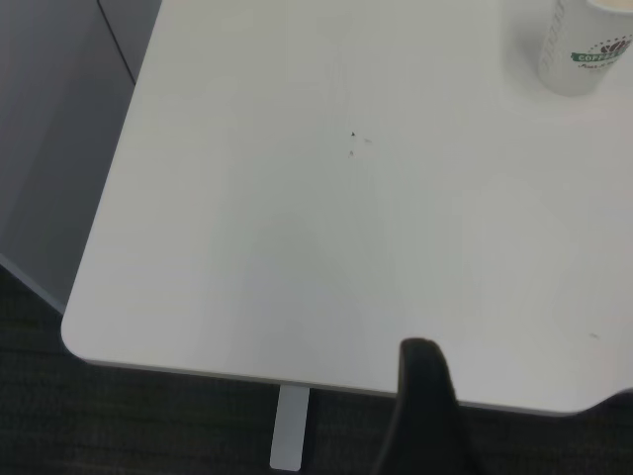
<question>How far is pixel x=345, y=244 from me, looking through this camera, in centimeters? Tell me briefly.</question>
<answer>About 53.7 cm from the camera.</answer>
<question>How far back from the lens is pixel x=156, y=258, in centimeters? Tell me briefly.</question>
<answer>It's 54.0 cm away.</answer>
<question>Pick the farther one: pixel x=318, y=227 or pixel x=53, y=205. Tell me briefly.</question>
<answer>Pixel x=53, y=205 is farther.</answer>
